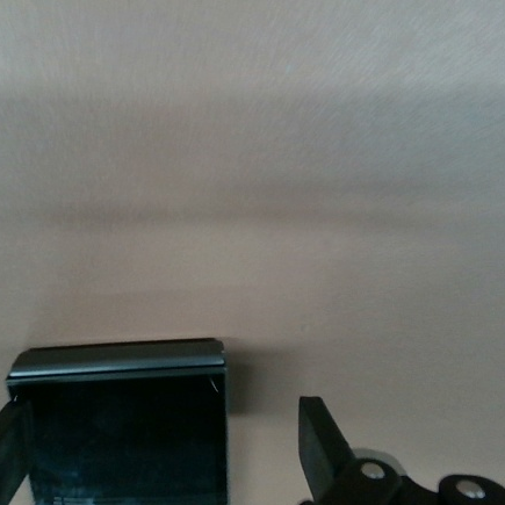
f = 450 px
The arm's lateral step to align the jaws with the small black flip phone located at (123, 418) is 1.4cm left.
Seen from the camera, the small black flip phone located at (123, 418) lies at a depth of 14.8cm.
